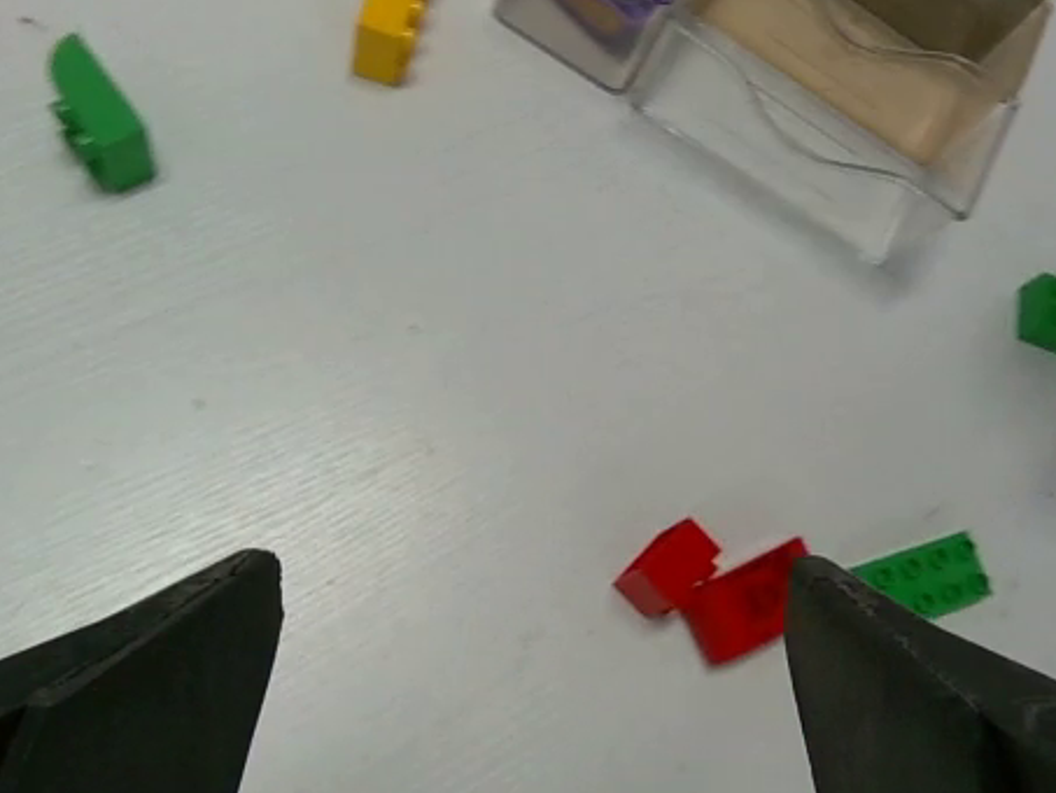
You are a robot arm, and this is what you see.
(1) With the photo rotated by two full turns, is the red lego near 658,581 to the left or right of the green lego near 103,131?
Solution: right
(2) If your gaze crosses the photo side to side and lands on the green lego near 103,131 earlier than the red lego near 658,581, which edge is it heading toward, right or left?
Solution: right
